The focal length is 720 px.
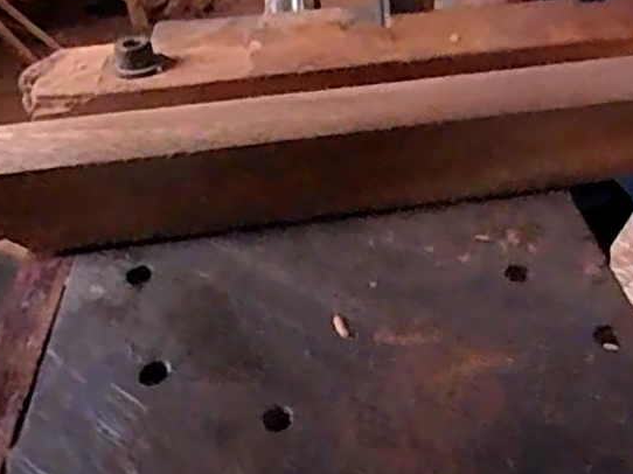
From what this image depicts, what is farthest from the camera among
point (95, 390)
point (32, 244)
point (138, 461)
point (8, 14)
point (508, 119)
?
point (8, 14)

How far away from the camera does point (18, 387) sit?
20.0 centimetres

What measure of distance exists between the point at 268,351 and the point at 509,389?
2.56 inches

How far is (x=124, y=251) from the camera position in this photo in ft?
0.772

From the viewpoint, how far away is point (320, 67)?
9.29 inches

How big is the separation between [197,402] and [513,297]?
89mm

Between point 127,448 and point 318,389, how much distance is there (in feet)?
0.151

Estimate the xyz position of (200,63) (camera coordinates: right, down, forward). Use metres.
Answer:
(-0.038, -0.058, 0.247)

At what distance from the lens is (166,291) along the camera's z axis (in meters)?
0.219

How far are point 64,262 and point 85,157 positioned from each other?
37 mm

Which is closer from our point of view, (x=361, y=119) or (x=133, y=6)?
(x=361, y=119)

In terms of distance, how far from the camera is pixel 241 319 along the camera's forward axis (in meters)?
0.207

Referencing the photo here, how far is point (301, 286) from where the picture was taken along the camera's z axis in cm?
21.4

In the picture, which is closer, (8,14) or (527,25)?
(527,25)

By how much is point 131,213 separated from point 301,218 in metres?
0.052

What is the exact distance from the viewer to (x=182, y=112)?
22.7cm

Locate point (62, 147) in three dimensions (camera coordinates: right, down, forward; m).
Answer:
(-0.074, -0.026, 0.223)

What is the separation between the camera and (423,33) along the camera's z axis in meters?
0.248

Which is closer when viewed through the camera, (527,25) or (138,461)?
(138,461)

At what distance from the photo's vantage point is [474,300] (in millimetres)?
199

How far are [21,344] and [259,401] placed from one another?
74 millimetres

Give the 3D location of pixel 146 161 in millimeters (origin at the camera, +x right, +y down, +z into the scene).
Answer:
(-49, -22, 220)

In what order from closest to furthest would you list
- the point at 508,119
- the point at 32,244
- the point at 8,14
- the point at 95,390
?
the point at 95,390 < the point at 508,119 < the point at 32,244 < the point at 8,14
